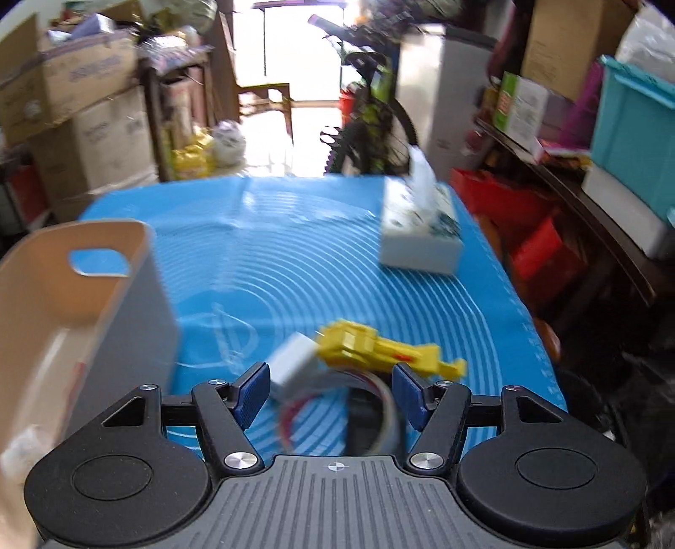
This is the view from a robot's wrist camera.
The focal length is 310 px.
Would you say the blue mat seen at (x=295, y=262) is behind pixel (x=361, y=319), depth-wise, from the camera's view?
Yep
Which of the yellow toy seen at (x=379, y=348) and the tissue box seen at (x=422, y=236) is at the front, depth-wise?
yellow toy
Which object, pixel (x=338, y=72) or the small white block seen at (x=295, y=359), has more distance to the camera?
pixel (x=338, y=72)
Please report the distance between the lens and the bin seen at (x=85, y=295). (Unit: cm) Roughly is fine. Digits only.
25
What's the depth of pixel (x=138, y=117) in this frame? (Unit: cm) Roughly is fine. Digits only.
83
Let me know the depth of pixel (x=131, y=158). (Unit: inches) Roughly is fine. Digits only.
34
